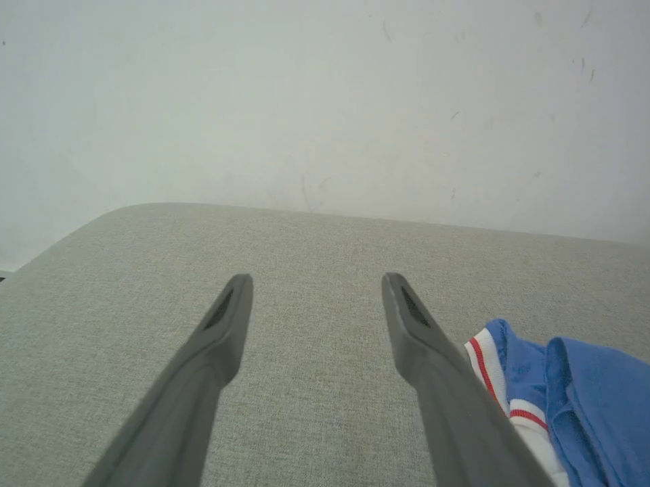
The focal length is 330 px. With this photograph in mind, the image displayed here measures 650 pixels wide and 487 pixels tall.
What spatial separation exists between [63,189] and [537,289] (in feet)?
2.685

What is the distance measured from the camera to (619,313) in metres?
0.279

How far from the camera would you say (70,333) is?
0.258 metres

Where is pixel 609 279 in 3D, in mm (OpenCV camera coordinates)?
(286, 37, 325)

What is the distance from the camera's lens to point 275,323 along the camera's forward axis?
0.269 meters

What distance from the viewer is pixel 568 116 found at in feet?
1.604

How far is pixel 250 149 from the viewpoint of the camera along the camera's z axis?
0.586 m

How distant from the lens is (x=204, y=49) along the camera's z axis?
512 mm

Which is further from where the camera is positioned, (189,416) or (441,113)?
(441,113)

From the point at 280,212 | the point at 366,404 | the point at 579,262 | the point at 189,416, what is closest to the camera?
the point at 189,416

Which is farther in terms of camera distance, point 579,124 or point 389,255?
point 579,124

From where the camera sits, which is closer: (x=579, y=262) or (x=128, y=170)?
(x=579, y=262)

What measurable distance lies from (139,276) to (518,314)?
1.125 ft

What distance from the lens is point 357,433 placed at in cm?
19.8

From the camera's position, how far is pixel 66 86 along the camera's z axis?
0.554m

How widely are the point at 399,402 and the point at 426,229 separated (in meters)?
0.260

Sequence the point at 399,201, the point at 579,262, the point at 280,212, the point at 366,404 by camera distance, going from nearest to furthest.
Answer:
1. the point at 366,404
2. the point at 579,262
3. the point at 280,212
4. the point at 399,201

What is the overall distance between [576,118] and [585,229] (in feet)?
0.651

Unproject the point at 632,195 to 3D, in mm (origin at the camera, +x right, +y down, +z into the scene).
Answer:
(511, -79, 527)

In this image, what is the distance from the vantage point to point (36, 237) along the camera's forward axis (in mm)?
726

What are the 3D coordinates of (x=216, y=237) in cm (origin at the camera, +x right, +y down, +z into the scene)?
(-12.5, -0.7, 38.5)

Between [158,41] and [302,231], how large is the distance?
1.313 feet
